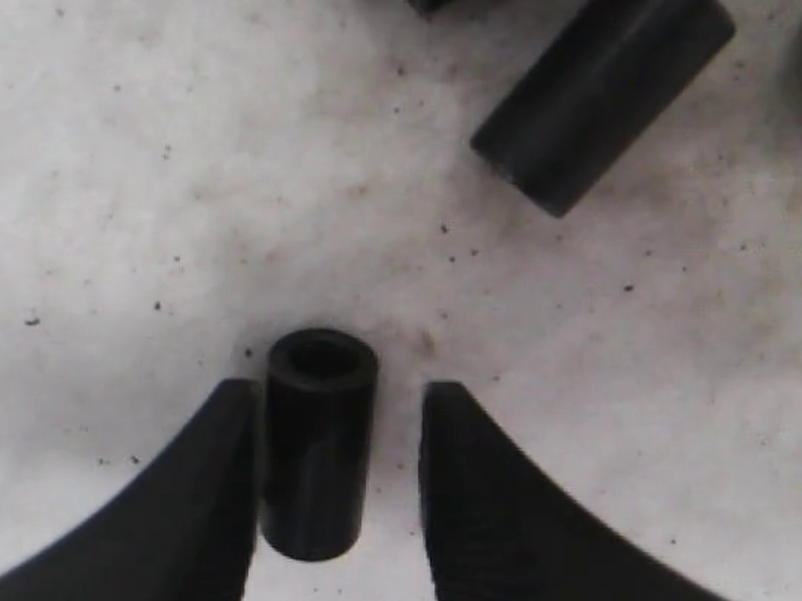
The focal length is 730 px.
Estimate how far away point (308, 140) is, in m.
0.110
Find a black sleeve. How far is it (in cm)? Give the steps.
Pixel: (319, 442)
Edges: (302, 559), (326, 329)
Span in pixels = sqrt((326 - 302)^2 + (559 - 329)^2) = 231 px
Actual span ≈ 3.7 cm
Depth = focal length * actual span / span in pixels = 730 * 3.7 / 231 = 11.7 cm
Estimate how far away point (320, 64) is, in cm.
10.6
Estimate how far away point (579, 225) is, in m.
0.121
